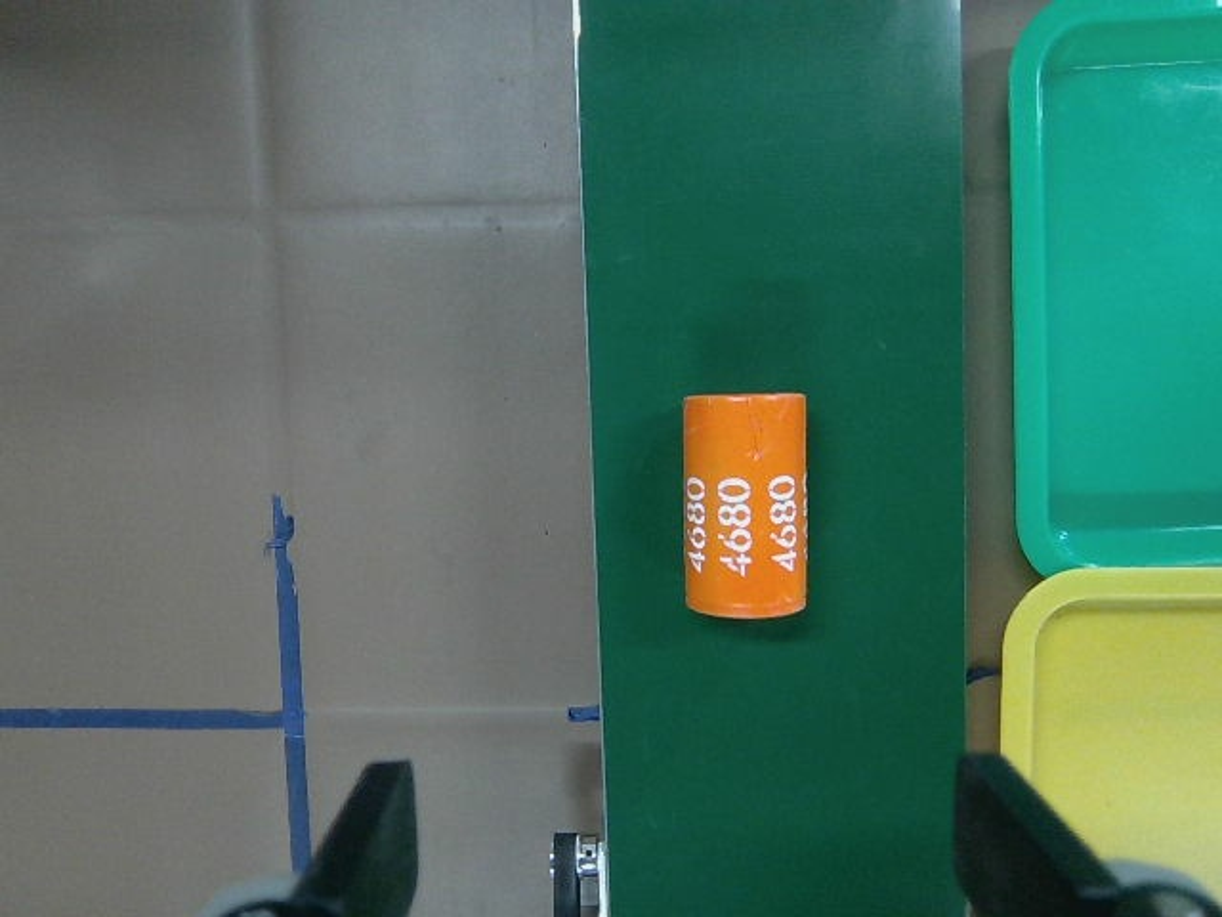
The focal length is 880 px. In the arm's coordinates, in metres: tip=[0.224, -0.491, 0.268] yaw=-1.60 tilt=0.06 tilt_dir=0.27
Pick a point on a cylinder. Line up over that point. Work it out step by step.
Cylinder: at (745, 440)
Where the gripper would land: (656, 585)
Offset right in the picture ~ 0.033 m
Offset up in the picture ~ 0.058 m
Picture right, in the arm's axes = (cos(yaw), sin(yaw)) = (cos(-1.60), sin(-1.60)) = (-0.029, -1.000)
Picture up, in the arm's axes = (-sin(yaw), cos(yaw)) = (1.000, -0.029)
Move = offset right * picture right + offset up * picture up = 0.033 * (-0.029, -1.000) + 0.058 * (1.000, -0.029) = (0.057, -0.035) m
Goal = tip + move = (0.224, -0.491) + (0.057, -0.035) = (0.281, -0.526) m
Distance to move = sqrt(0.057**2 + (-0.035)**2) = 0.067 m
Lined up before moving (within 0.02 m)? 0.067 >= 0.02, so no
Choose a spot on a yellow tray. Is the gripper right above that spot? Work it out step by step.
Yellow tray: at (1114, 650)
Where the gripper would land: (656, 585)
Offset right in the picture ~ 0.222 m
Offset up in the picture ~ -0.049 m
Picture right, in the arm's axes = (cos(yaw), sin(yaw)) = (cos(-1.60), sin(-1.60)) = (-0.029, -1.000)
Picture up, in the arm's axes = (-sin(yaw), cos(yaw)) = (1.000, -0.029)
Move = offset right * picture right + offset up * picture up = 0.222 * (-0.029, -1.000) + (-0.049) * (1.000, -0.029) = (-0.055, -0.221) m
Goal = tip + move = (0.224, -0.491) + (-0.055, -0.221) = (0.169, -0.712) m
Distance to move = sqrt((-0.055)**2 + (-0.221)**2) = 0.228 m
Lined up (within 0.02 m)? 0.228 >= 0.02, so no
